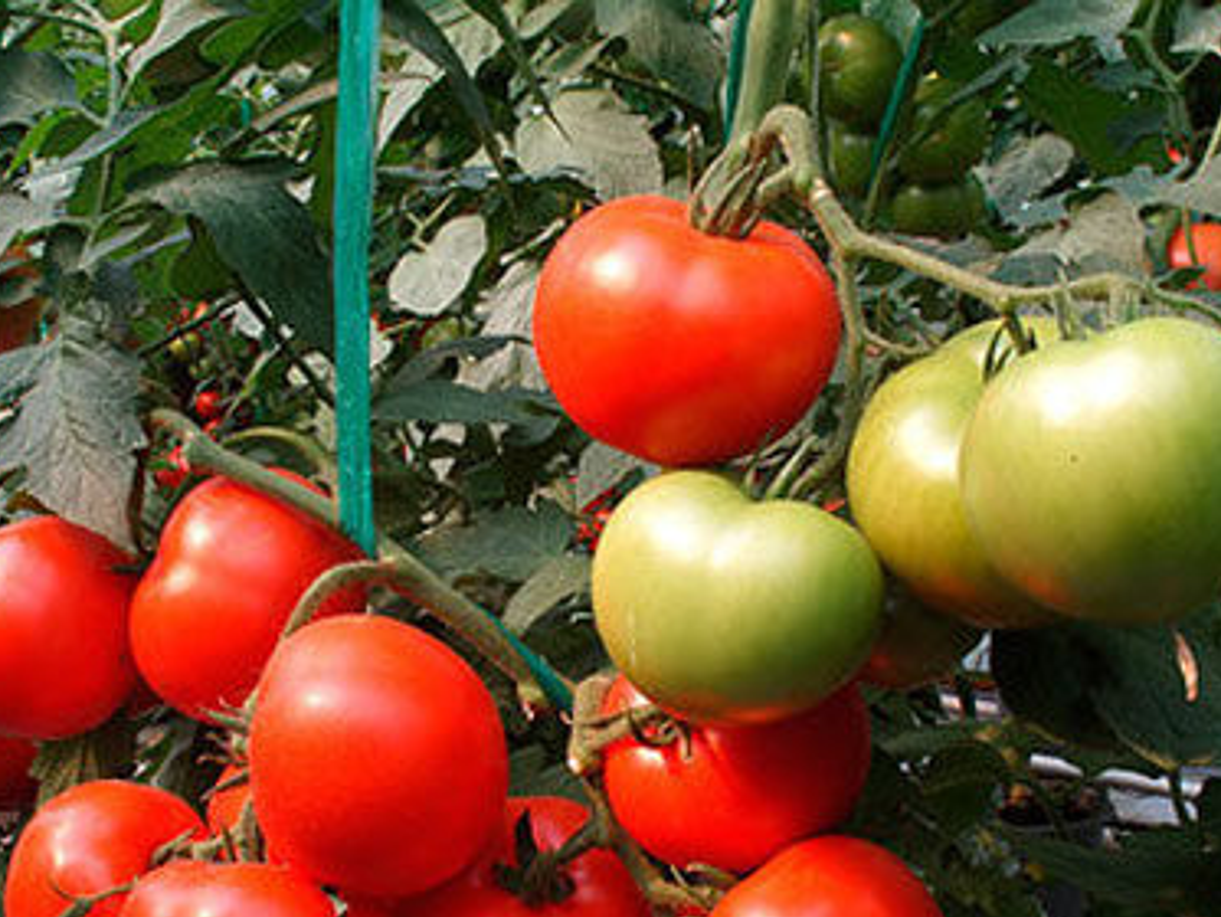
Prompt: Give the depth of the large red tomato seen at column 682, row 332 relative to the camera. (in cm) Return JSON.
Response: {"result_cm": 50.1}

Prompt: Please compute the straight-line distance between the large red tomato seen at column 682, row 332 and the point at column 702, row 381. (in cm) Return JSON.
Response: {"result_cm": 1.3}

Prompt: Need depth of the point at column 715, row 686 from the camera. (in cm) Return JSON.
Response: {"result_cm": 49.3}

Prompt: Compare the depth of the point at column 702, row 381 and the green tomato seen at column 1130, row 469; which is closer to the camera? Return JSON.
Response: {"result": "green tomato seen at column 1130, row 469"}

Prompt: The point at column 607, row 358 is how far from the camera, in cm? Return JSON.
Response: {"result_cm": 51.5}

